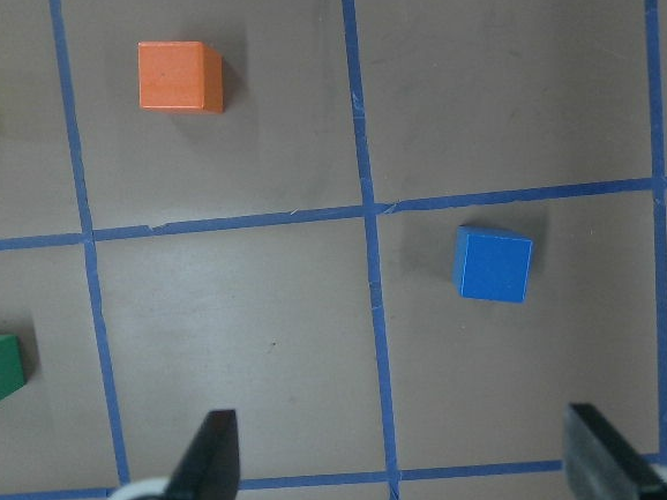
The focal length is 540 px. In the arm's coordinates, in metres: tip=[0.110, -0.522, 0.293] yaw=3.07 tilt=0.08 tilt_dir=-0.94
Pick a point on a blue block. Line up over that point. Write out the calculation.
Blue block: at (492, 256)
Going straight down, the gripper lands at: (390, 275)
Error right in the image ≈ 0.074 m
Error up in the image ≈ 0.020 m
Image right, in the arm's axes = (cos(yaw), sin(yaw)) = (cos(3.07), sin(3.07)) = (-0.997, 0.072)
Image up, in the arm's axes = (-sin(yaw), cos(yaw)) = (-0.072, -0.997)
Move = error right * image right + error up * image up = 0.074 * (-0.997, 0.072) + 0.020 * (-0.072, -0.997) = (-0.075, -0.015) m
New position = tip + move = (0.110, -0.522) + (-0.075, -0.015) = (0.035, -0.537) m
Distance to move = sqrt((-0.075)^2 + (-0.015)^2) = 0.076 m
Lined up before moving (within 0.02 m)? 0.076 >= 0.02, so no
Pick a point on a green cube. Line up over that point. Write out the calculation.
Green cube: at (5, 375)
Going straight down, the gripper lands at: (390, 275)
Error right in the image ≈ -0.333 m
Error up in the image ≈ -0.080 m
Image right, in the arm's axes = (cos(yaw), sin(yaw)) = (cos(3.07), sin(3.07)) = (-0.997, 0.072)
Image up, in the arm's axes = (-sin(yaw), cos(yaw)) = (-0.072, -0.997)
Move = error right * image right + error up * image up = -0.333 * (-0.997, 0.072) + (-0.080) * (-0.072, -0.997) = (0.338, 0.056) m
New position = tip + move = (0.110, -0.522) + (0.338, 0.056) = (0.448, -0.466) m
Distance to move = sqrt(0.338^2 + 0.056^2) = 0.343 m
Lined up before moving (within 0.02 m)? 0.343 >= 0.02, so no
